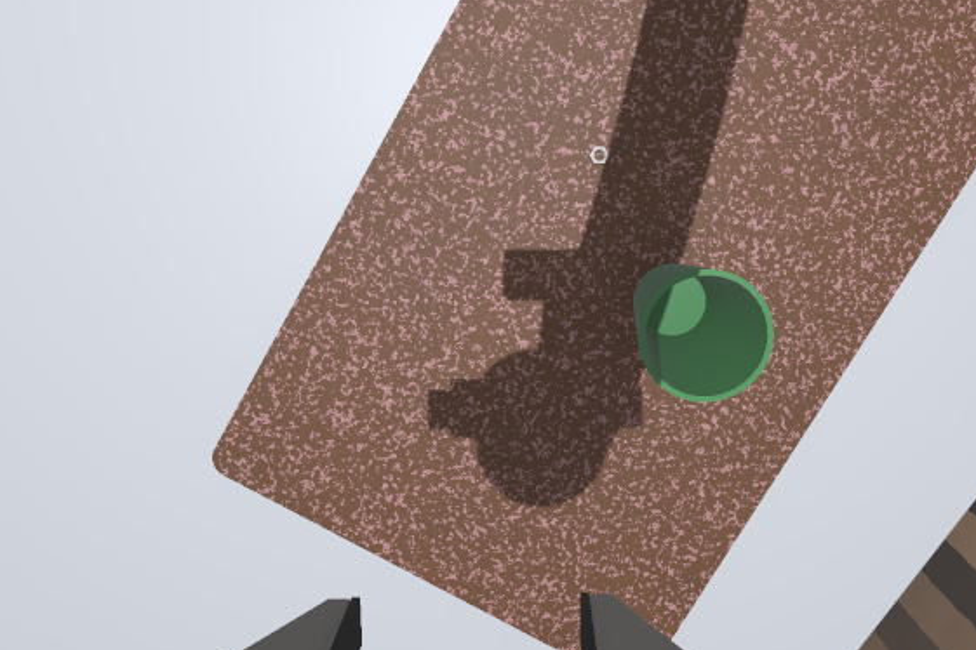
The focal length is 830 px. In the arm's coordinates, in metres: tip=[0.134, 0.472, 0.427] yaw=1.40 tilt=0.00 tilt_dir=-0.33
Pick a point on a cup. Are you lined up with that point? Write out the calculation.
Cup: at (701, 331)
Spot straight below the gripper: (513, 288)
Offset right in the image ≈ 0.110 m
Offset up in the image ≈ -0.024 m
Image right, in the arm's axes = (cos(yaw), sin(yaw)) = (cos(1.40), sin(1.40)) = (0.170, 0.985)
Image up, in the arm's axes = (-sin(yaw), cos(yaw)) = (-0.985, 0.170)
Move = offset right × image right + offset up × image up = 0.110 × (0.170, 0.985) + (-0.024) × (-0.985, 0.170) = (0.042, 0.104) m
New position = tip + move = (0.134, 0.472) + (0.042, 0.104) = (0.176, 0.576) m
Length of the move = √(0.042² + 0.104²) = 0.112 m
Lined up (within 0.02 m)? 0.112 ≥ 0.02, so no
